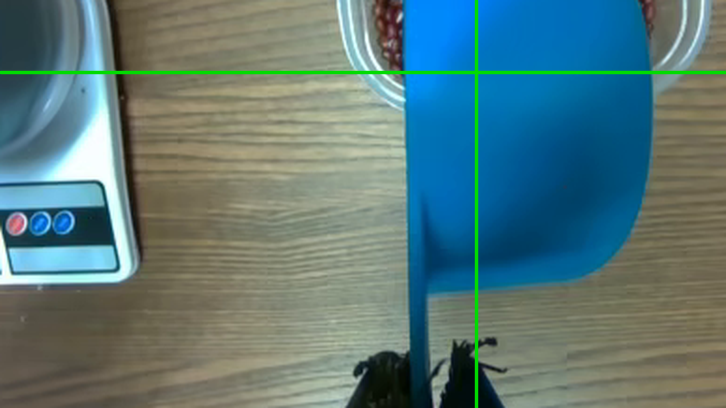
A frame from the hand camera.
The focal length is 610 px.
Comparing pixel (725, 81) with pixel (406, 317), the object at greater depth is pixel (406, 317).
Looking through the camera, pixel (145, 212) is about fifteen inches away.
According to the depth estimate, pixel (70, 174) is fourteen inches from the camera.
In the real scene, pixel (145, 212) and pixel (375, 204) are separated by five inches, point to point.
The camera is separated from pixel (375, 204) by fourteen inches.
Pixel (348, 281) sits fourteen inches from the camera.
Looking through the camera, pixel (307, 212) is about fourteen inches away.
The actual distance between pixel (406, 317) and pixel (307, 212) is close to three inches.
